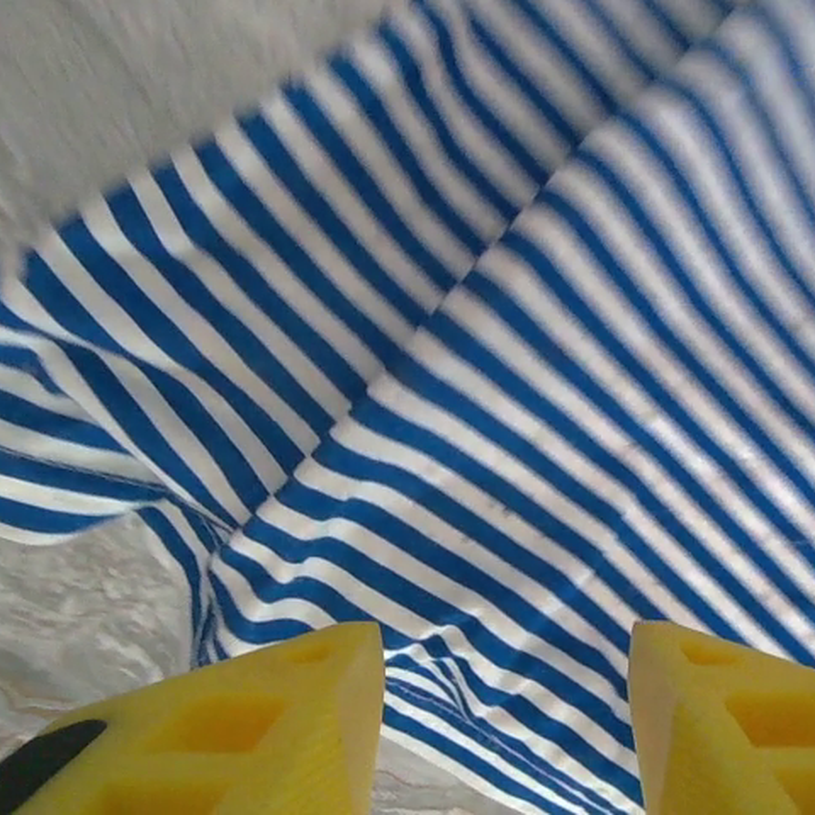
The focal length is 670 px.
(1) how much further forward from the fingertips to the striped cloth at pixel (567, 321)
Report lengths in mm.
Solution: Something like 66 mm.
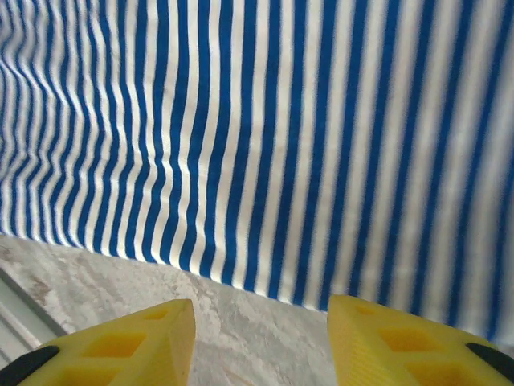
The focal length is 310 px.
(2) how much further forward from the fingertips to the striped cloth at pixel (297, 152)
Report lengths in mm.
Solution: Something like 41 mm.
